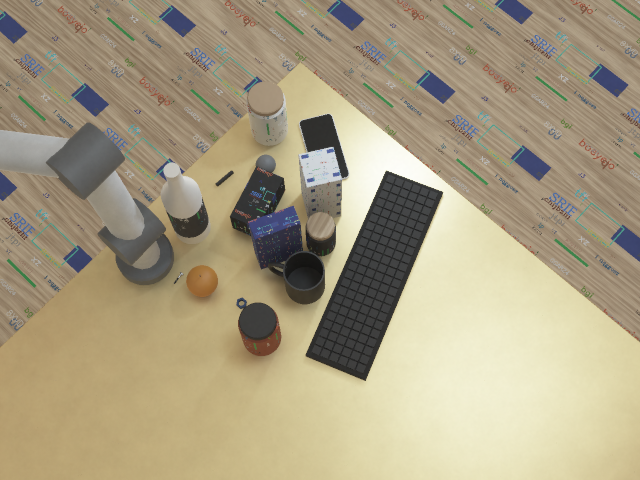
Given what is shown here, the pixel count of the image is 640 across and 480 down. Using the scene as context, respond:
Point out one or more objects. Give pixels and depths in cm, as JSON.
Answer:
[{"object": "jar", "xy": [320, 234], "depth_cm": 208.6}]

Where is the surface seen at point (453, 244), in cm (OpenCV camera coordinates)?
(27.7, 0.9, 219.1)

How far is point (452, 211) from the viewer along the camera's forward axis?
2.215m

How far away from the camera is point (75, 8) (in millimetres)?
3218

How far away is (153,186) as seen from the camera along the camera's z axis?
301.8 cm

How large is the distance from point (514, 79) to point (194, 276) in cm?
140.8

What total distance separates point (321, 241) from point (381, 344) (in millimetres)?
241

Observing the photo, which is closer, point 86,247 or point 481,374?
point 481,374

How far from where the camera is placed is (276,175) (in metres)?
2.172

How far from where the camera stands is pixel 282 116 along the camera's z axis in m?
2.171

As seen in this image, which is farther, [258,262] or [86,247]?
[86,247]

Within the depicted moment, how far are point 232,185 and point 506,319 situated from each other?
2.086 ft

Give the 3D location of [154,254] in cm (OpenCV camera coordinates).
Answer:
(-33.1, 2.9, 211.4)

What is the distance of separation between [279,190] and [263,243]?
0.590 ft

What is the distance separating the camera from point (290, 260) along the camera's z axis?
2098 millimetres

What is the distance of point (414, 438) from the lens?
205.8 cm

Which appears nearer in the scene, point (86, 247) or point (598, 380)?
point (598, 380)

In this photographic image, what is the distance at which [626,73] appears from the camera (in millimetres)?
3118
